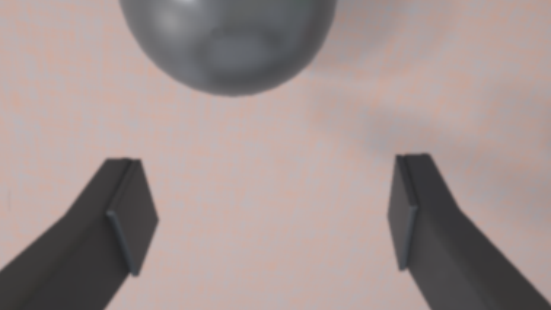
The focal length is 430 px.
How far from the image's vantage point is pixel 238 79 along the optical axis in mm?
121

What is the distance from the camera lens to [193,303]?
11.87 inches

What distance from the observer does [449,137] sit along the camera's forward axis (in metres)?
0.21

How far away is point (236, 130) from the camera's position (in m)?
0.21

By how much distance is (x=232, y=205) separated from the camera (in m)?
0.24

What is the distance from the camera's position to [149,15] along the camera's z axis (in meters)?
0.11
